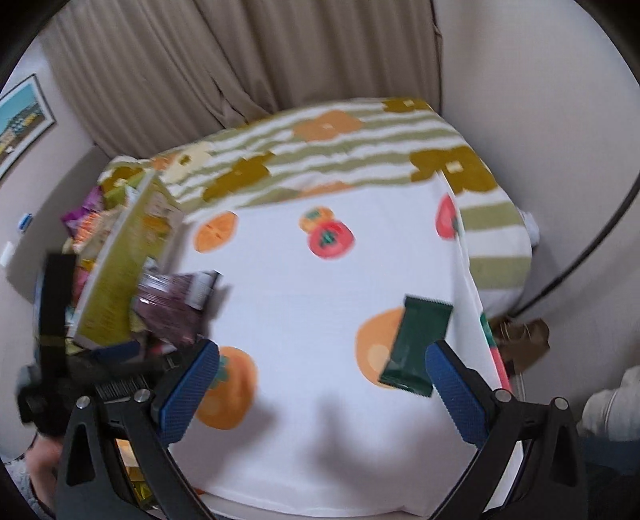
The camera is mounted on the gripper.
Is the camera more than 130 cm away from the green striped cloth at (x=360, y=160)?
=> no
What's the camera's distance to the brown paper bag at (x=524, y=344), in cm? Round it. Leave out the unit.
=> 52
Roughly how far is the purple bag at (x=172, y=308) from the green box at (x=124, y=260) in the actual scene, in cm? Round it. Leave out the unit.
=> 10
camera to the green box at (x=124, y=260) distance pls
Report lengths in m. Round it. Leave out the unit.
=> 0.24
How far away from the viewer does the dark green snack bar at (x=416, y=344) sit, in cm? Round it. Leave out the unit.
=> 21
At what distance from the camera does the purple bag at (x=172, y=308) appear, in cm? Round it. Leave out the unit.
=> 24
